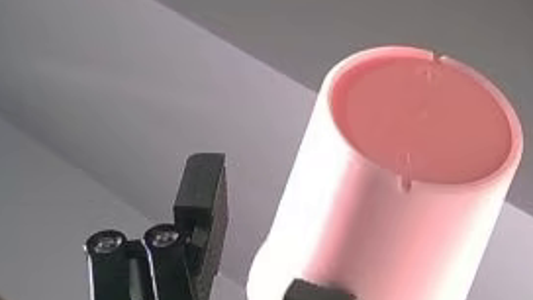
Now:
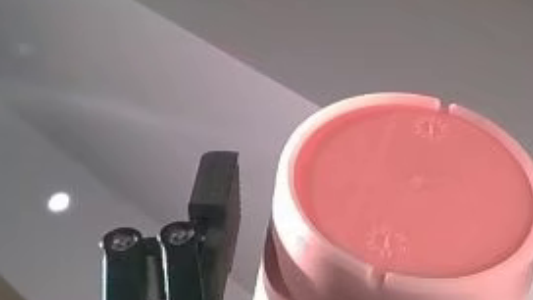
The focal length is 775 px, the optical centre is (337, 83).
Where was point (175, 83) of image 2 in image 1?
[103, 32]
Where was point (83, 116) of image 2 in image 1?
[1, 64]
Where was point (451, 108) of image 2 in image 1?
[443, 60]
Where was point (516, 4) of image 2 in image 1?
out of view
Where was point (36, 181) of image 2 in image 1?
out of view
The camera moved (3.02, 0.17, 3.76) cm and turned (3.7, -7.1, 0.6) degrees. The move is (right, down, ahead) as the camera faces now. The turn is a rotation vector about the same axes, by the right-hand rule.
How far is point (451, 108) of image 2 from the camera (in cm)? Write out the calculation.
Match in image 1: (443, 60)
Lens distortion: small
Without the rotation = (443, 60) rotated by (-3.7, 7.1, -0.6) degrees = (543, 109)
Disparity in x = 543 - 451 = 92 px
Pixels from centre = 543 - 337 = 206 px
Depth = (focal length · move right - pixels from centre · move ahead) / disparity = (775 · 3.02 - 206 · 3.76) / 92 = (2340.5 - 774.56) / 92 = 1565.94 / 92 = 17.0 cm
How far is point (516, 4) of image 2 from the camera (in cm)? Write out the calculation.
Match in image 1: out of view, so can't triangulate
Depth by eye ≈ 92.8 cm
